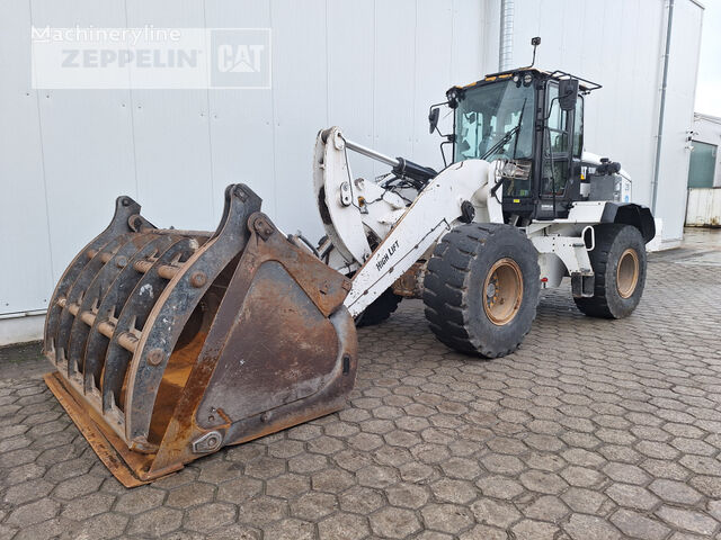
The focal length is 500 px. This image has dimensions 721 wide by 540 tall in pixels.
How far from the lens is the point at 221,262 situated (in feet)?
7.95

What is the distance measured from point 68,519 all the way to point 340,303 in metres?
1.61

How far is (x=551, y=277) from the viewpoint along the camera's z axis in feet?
17.3

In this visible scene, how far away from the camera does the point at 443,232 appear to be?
13.9 ft

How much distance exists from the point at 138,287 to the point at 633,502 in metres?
2.54

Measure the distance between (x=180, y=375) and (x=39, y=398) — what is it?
1.13 m

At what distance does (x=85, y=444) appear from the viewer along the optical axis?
265cm

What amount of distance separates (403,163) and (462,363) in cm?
183

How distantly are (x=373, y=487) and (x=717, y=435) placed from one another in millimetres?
1967

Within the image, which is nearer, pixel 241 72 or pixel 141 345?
pixel 141 345

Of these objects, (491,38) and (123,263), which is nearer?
(123,263)

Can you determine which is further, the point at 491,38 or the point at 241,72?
the point at 491,38

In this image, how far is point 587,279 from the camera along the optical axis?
529 centimetres

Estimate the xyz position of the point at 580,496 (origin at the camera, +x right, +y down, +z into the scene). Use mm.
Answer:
(965, 995, 2178)

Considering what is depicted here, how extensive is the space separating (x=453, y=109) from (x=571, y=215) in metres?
1.74

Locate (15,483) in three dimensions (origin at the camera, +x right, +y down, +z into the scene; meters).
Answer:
(-1.61, 1.00, 2.32)

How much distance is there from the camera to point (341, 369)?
2.93 metres

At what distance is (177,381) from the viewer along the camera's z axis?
2875 mm

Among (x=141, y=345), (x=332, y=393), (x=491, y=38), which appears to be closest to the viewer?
(x=141, y=345)

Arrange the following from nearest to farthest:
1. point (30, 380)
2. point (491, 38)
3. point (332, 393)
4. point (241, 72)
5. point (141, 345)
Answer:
1. point (141, 345)
2. point (332, 393)
3. point (30, 380)
4. point (241, 72)
5. point (491, 38)

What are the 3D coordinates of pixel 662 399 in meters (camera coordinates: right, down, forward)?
(1.98, 0.85, 3.26)

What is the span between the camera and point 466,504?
6.97 feet

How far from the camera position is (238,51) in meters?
5.27
